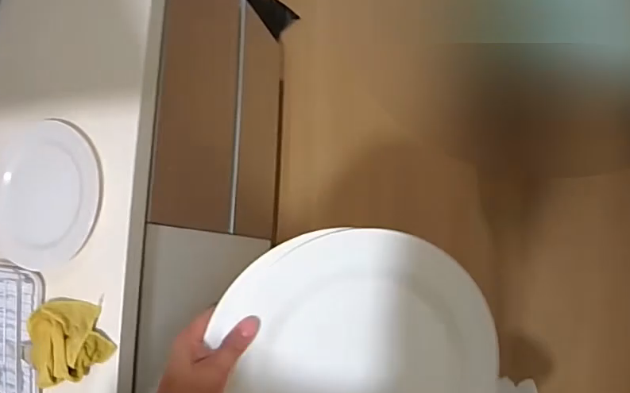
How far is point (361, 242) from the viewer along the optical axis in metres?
0.415

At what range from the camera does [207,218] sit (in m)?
0.993

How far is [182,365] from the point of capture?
0.358 metres

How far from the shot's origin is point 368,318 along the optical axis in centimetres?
40.0

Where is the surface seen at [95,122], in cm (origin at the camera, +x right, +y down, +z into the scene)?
(-33.6, -12.0, 70.2)

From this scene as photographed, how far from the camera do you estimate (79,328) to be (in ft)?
2.105

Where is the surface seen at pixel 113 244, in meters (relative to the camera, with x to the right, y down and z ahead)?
(-0.292, 0.069, 0.666)

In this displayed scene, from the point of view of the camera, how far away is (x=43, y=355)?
0.615m

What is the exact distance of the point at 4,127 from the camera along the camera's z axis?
739 millimetres

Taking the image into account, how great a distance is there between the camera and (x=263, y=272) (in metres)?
0.404

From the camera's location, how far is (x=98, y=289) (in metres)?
0.660
